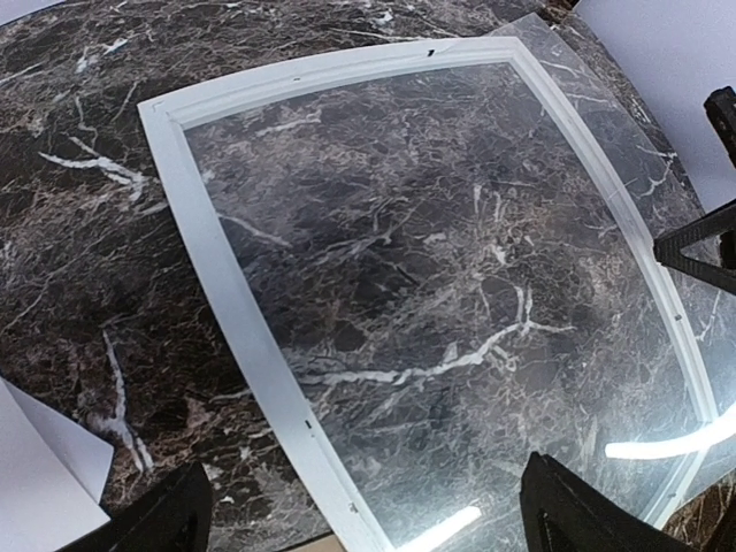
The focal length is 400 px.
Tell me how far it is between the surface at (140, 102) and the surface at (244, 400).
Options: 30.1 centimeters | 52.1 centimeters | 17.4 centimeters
17.4 centimeters

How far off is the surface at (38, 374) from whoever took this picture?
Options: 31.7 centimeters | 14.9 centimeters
14.9 centimeters

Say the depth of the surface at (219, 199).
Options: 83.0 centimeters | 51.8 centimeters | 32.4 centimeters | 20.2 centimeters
20.2 centimeters

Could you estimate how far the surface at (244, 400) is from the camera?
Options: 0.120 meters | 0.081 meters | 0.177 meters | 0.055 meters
0.177 meters

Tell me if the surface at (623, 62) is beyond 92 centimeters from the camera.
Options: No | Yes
No

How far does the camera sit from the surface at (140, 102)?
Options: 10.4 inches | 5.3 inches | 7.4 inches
7.4 inches

